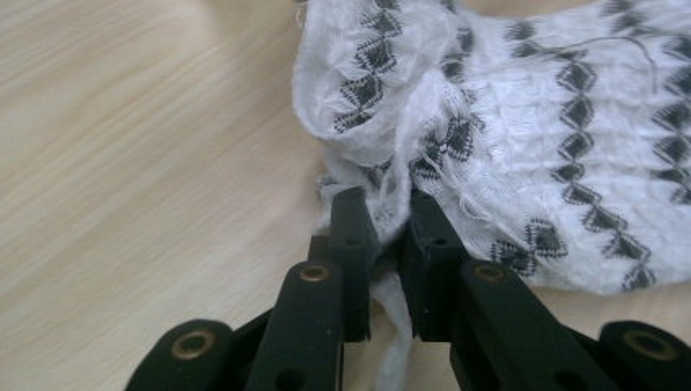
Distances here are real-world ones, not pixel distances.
Q1. Kindly provide the distance between point x=396, y=175 and point x=492, y=282. Reply in plain English.
A1. In the real scene, point x=396, y=175 and point x=492, y=282 are separated by 39 millimeters, point to point.

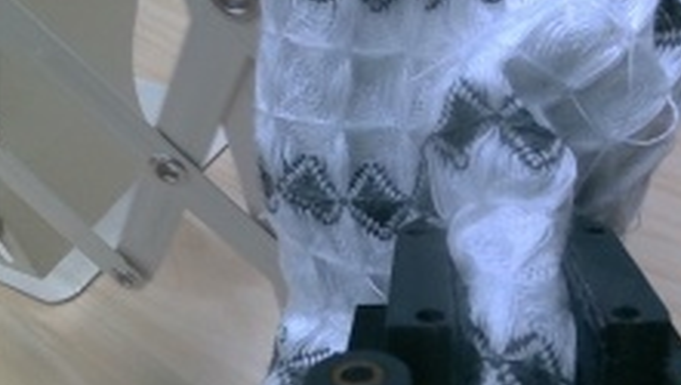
Q2. Kindly provide the distance between the sock near x=482, y=47 and point x=627, y=97. Reply in plain English.
A2. In the real scene, the sock near x=482, y=47 and point x=627, y=97 are separated by 21 millimeters, point to point.

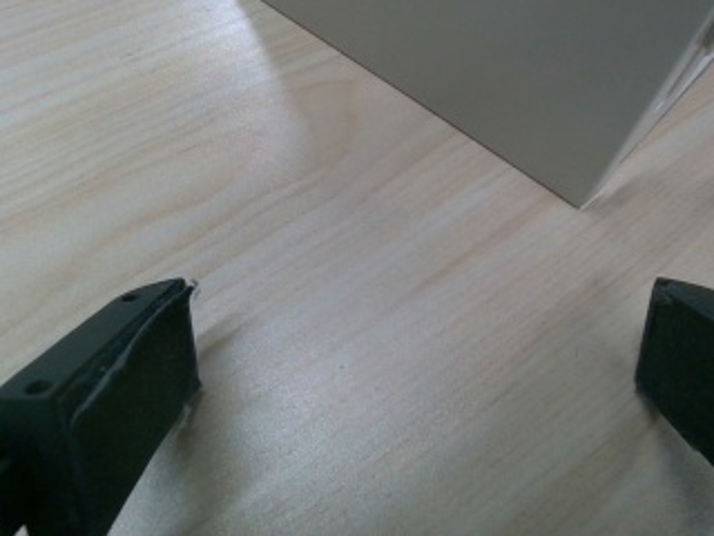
Q3. Kindly provide the distance between the rack near x=518, y=77 and point x=358, y=222. Reply in plain English.
A3. In the real scene, the rack near x=518, y=77 and point x=358, y=222 are separated by 48 millimeters, point to point.

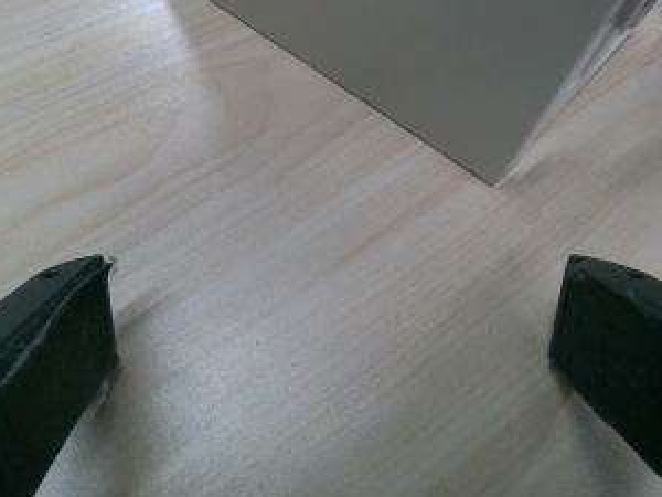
Q4. Kindly provide the distance between point x=71, y=146 and the rack plate near x=431, y=56. Reply in plain English.
A4. In the real scene, point x=71, y=146 and the rack plate near x=431, y=56 are separated by 92 millimeters, point to point.

